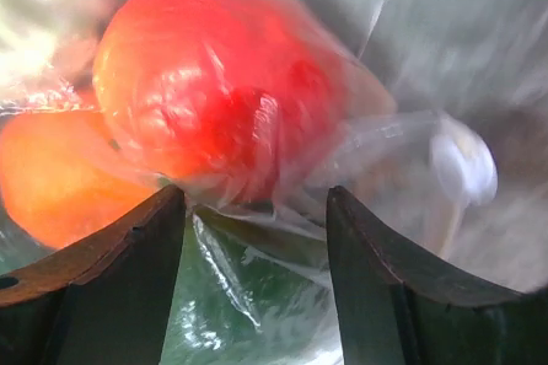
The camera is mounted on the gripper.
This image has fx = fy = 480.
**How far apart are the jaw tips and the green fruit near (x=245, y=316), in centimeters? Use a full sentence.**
The distance from the fingertips to the green fruit near (x=245, y=316) is 4.4 cm.

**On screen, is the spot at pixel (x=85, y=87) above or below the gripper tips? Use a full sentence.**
In the shot, the spot at pixel (x=85, y=87) is above the gripper tips.

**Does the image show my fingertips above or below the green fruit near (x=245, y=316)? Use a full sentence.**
The fingertips appear above the green fruit near (x=245, y=316) in the image.

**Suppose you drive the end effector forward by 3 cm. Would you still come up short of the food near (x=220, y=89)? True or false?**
False

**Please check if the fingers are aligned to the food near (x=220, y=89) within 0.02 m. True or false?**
False

